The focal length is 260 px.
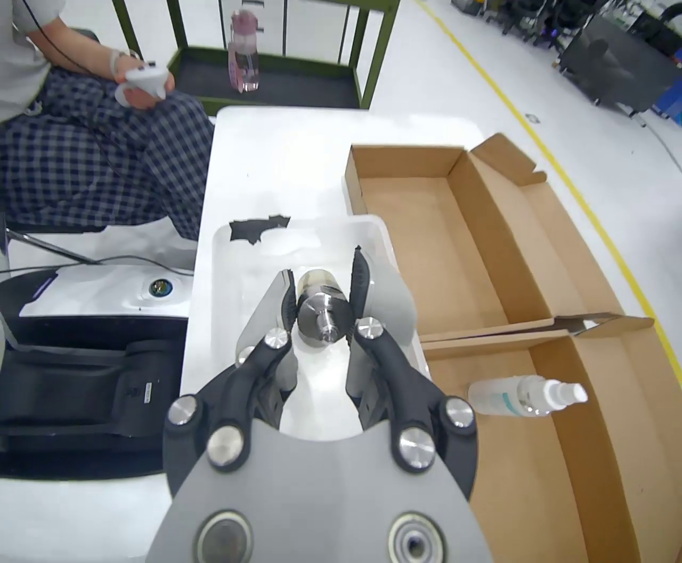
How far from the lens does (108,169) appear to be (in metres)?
0.480

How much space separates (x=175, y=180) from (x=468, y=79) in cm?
246.1

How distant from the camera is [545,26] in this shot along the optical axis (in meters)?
2.686

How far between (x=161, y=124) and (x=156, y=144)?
3.9 centimetres

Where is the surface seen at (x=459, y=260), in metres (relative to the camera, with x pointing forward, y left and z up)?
(0.402, -0.202, 0.017)

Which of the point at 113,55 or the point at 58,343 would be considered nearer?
the point at 113,55

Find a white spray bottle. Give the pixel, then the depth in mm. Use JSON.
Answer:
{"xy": [525, 398], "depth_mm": 228}

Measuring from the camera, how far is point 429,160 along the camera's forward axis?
0.441m

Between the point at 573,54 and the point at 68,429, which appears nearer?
the point at 68,429

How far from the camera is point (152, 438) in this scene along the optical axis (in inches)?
20.86

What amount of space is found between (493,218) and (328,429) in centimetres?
37.8

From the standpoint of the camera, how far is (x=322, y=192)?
0.442m

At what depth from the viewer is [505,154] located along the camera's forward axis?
444mm

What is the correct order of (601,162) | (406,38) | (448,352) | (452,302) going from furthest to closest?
(406,38) → (601,162) → (452,302) → (448,352)

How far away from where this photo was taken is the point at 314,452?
0.057m

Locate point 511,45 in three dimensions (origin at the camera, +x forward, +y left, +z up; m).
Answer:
(2.584, -2.011, 2.542)

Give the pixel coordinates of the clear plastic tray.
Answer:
(224, 277)

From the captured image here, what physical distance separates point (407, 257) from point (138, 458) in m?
0.668

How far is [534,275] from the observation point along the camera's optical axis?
0.328 metres
